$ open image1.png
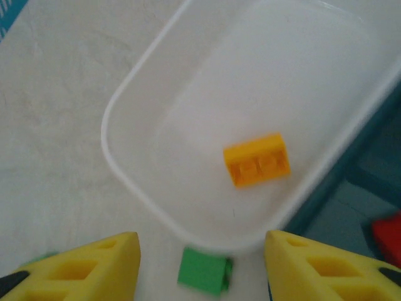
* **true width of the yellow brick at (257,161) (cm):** 4.7
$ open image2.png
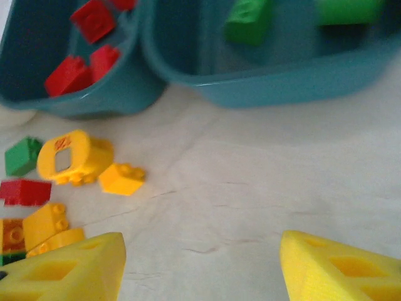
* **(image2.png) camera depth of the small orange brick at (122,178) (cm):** 18.7
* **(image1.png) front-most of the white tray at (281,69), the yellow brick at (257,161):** yellow brick
